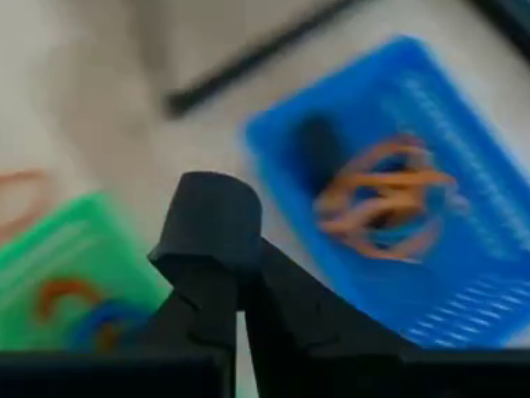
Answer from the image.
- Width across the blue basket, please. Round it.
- 15 centimeters.
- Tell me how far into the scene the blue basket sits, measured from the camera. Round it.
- 25 centimeters.
